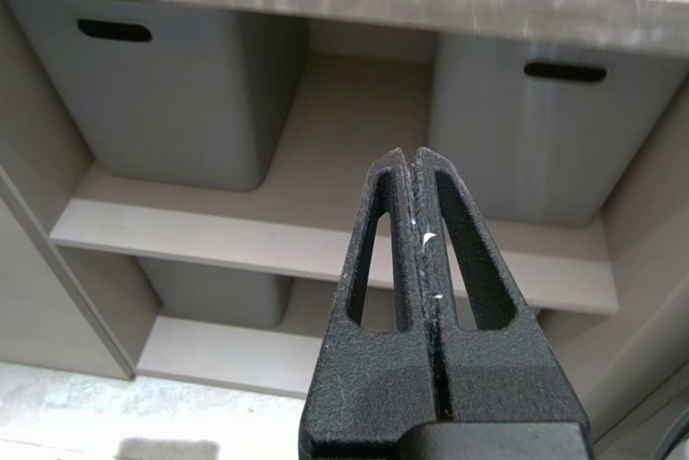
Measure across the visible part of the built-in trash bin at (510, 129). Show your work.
Actual size: about 22.6 cm
Endpoints: (431, 120), (640, 144)
Size in pixels = sqrt((640 - 431)^2 + (144 - 120)^2) = 210 px
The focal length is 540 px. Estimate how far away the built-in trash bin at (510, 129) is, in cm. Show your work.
Distance from the camera = focal length * actual size / size in pixels = 540 * 22.6 / 210 = 58.1 cm
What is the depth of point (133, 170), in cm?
72.6
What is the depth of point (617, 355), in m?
0.644
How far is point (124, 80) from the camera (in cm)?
59.1
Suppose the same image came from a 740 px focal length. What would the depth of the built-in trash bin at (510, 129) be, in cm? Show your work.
Distance from the camera = focal length * actual size / size in pixels = 740 * 22.6 / 210 = 79.6 cm
